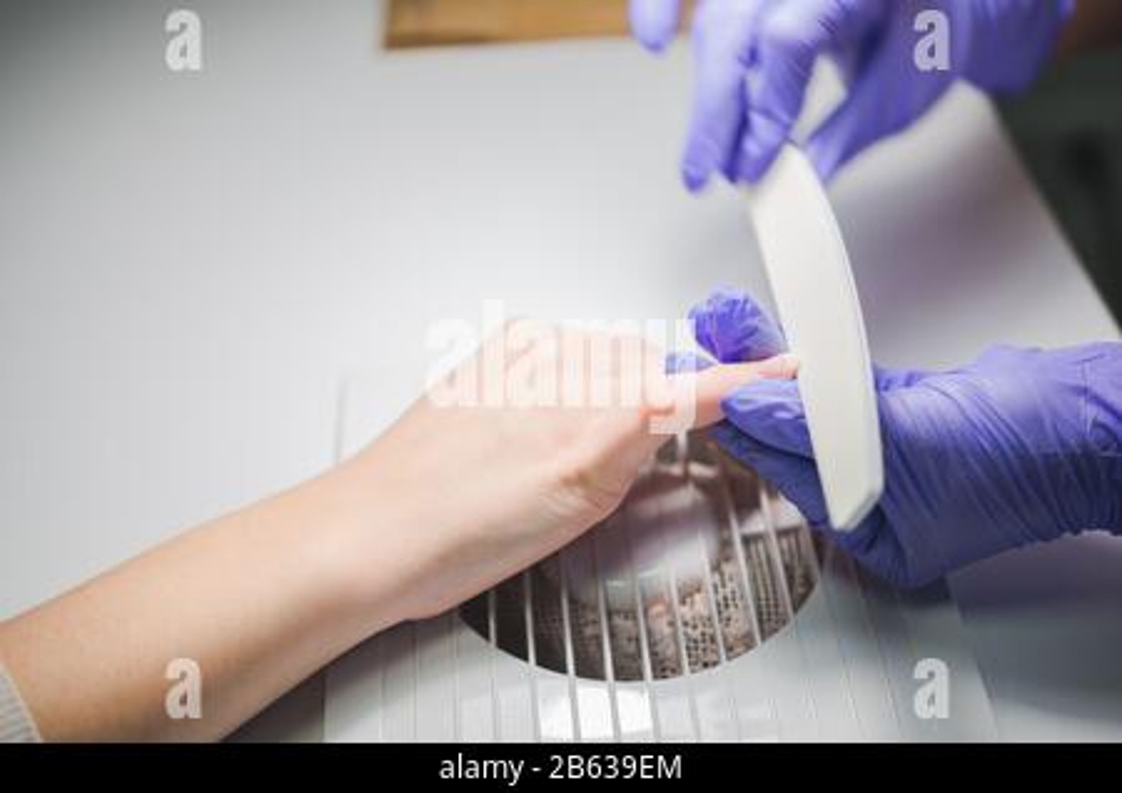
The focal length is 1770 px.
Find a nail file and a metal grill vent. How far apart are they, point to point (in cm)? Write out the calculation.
Nail file: pixel (824, 330), depth ≈ 65.8 cm
Metal grill vent: pixel (661, 577), depth ≈ 70.7 cm
Offset across the image ≈ 11.3 cm
Depth offset = 70.7 - 65.8 = 4.9 cm
Straight-line distance = √(offset across the image² + depth offset²) = √(11.3² + 4.9²) = 12.3 cm
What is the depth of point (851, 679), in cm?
67.2
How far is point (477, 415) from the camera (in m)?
0.725
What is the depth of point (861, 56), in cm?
84.7
